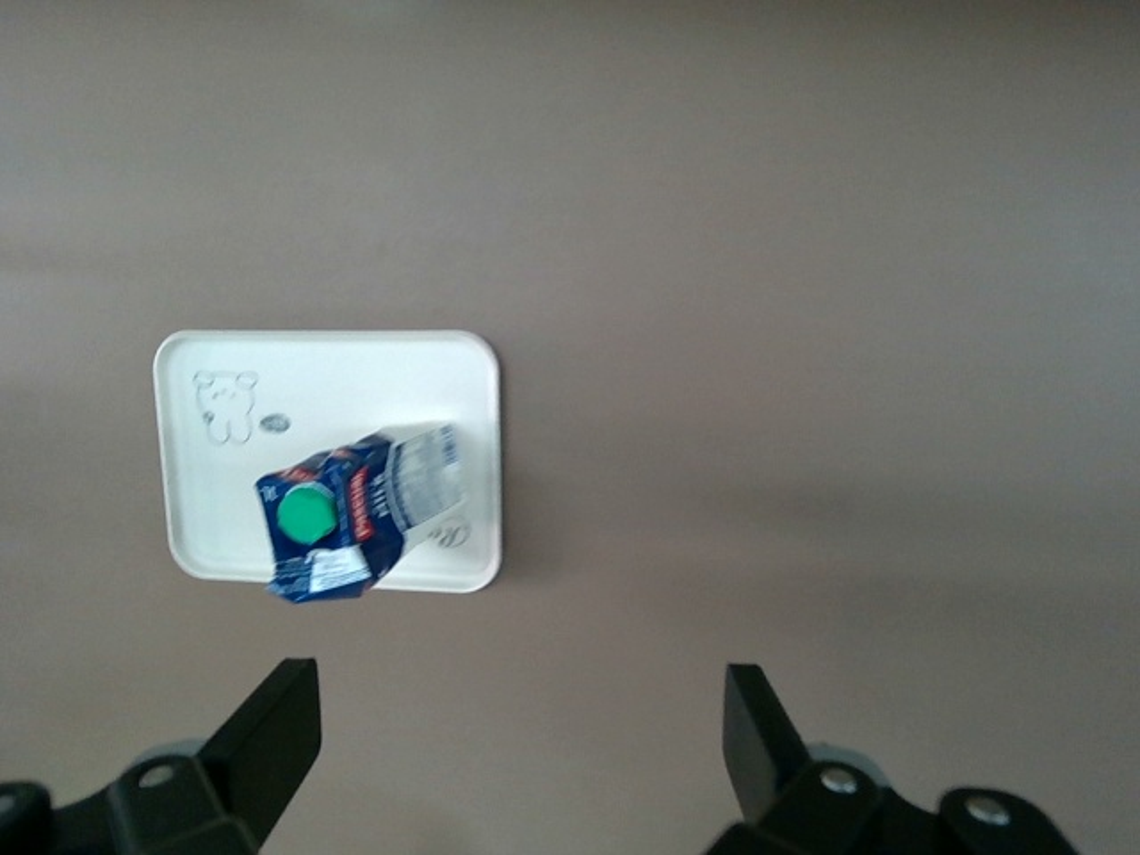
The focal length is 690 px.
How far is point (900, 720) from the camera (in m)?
0.57
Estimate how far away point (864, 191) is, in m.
0.51
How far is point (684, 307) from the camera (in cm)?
54.3
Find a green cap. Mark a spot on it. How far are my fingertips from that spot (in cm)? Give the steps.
Where the fingertips would meet: pixel (528, 681), depth ≈ 16.4 cm
Green cap: pixel (307, 512), depth ≈ 39.4 cm
Forward = object depth - fingertip depth = 39.4 - 16.4 = 23.0 cm
Right of the fingertips ≈ -14.2 cm
Down from the fingertips ≈ -1.3 cm
Straight-line distance = sqrt(forward^2 + right^2 + down^2) = sqrt(23.0^2 + (-14.2)^2 + (-1.3)^2) = 27.1 cm
